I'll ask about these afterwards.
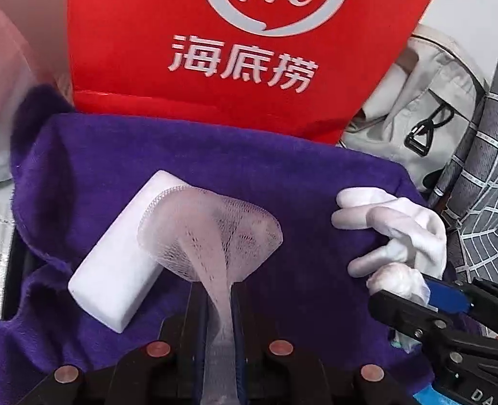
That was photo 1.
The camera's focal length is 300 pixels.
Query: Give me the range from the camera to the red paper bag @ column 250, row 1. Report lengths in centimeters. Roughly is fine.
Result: 14
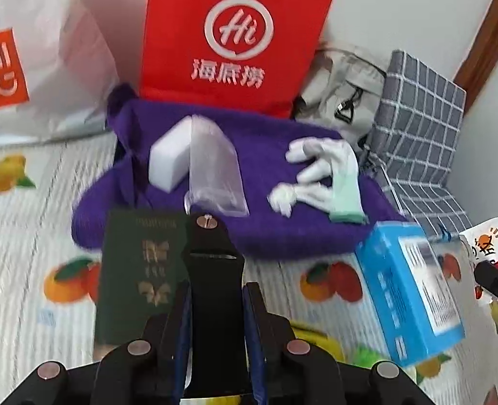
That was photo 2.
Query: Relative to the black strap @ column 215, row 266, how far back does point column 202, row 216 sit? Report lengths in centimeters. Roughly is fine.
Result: 3
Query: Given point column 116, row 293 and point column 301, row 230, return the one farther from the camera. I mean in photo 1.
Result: point column 301, row 230
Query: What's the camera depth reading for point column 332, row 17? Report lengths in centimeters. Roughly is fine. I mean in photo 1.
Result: 15
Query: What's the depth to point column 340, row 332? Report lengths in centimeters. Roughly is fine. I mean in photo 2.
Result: 27
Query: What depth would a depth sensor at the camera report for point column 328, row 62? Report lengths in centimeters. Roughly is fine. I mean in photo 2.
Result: 41
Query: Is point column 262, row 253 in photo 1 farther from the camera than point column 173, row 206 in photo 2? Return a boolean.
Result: False
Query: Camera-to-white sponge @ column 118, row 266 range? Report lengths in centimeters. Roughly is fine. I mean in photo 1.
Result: 12
